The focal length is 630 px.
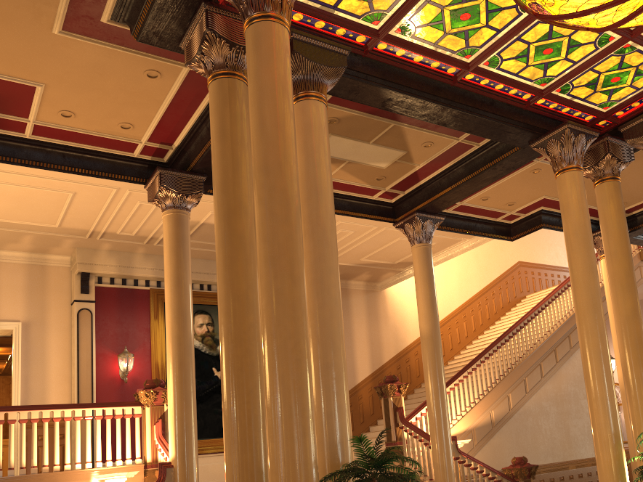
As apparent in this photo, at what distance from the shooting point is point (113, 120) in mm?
8221

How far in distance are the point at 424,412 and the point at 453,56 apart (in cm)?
662

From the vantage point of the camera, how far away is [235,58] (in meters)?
6.04

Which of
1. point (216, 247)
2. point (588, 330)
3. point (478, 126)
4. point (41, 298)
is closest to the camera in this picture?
point (216, 247)

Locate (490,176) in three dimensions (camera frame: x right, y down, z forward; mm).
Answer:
(2567, -974, 9705)

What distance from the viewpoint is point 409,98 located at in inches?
297

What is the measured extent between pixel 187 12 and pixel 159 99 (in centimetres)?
197

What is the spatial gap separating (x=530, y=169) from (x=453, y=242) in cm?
379

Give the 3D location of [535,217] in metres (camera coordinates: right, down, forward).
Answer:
(4.16, -0.47, 12.20)

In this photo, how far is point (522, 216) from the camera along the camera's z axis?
12.3m

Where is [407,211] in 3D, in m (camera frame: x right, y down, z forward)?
(1.48, -0.50, 11.05)

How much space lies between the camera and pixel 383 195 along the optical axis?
10908mm

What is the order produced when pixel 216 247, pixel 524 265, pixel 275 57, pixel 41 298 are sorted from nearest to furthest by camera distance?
pixel 275 57 < pixel 216 247 < pixel 41 298 < pixel 524 265

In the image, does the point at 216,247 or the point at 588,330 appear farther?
the point at 588,330

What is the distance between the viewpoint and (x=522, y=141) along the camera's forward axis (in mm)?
8705

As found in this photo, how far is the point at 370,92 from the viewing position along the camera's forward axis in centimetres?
738

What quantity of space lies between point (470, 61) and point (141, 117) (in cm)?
396

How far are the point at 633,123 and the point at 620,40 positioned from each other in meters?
1.51

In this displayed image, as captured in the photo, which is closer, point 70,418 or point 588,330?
point 588,330

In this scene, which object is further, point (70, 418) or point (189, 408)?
point (70, 418)

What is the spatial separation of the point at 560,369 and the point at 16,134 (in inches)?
448

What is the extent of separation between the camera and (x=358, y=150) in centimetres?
932

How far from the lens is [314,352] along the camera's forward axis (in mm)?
5593
